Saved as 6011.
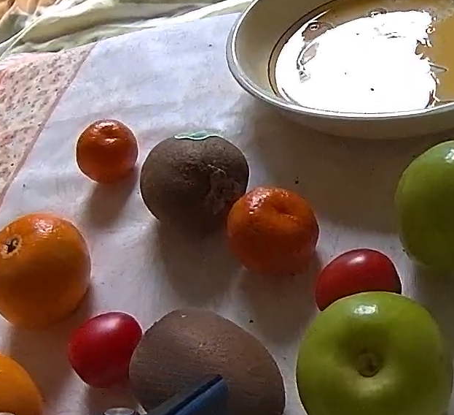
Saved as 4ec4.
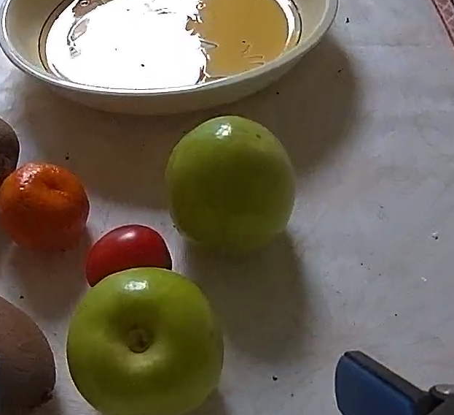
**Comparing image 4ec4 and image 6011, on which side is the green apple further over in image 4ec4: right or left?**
left

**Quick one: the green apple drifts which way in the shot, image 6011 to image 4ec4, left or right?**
left

